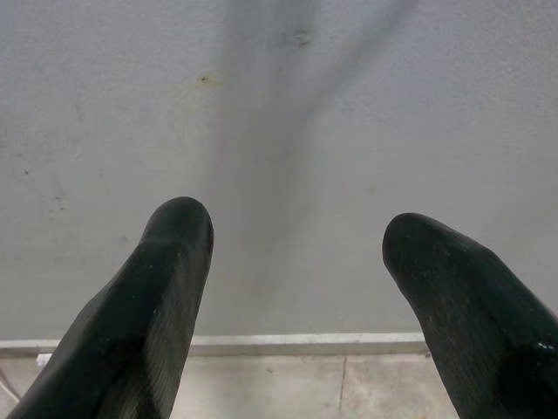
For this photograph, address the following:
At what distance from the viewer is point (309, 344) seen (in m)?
0.689

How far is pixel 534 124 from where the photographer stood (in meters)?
0.300

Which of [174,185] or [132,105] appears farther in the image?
[174,185]

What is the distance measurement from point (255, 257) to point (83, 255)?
0.735 ft

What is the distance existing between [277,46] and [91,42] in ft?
0.440

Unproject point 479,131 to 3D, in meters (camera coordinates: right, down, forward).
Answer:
(0.181, -0.070, 0.307)

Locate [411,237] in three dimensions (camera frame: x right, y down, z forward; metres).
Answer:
(0.036, 0.007, 0.092)

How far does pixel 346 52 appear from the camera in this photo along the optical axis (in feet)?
0.841

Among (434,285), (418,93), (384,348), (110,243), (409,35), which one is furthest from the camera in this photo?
(384,348)

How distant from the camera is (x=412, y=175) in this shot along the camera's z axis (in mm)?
344

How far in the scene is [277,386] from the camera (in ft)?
2.342

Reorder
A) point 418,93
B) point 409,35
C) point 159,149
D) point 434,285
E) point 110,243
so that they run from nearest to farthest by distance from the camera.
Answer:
point 434,285, point 409,35, point 418,93, point 159,149, point 110,243

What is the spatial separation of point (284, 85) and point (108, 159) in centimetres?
18.3

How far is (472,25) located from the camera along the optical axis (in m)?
0.242

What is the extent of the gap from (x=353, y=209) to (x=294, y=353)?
0.459m

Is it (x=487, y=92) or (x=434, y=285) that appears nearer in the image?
(x=434, y=285)

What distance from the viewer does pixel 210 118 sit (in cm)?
29.9

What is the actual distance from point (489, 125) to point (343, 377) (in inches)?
23.14

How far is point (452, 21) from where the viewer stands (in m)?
0.240

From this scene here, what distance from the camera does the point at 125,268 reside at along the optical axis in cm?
6.8

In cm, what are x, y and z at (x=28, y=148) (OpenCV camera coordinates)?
(-22.9, -5.7, 32.6)

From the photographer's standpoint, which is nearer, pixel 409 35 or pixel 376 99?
pixel 409 35

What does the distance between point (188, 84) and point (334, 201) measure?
185 millimetres
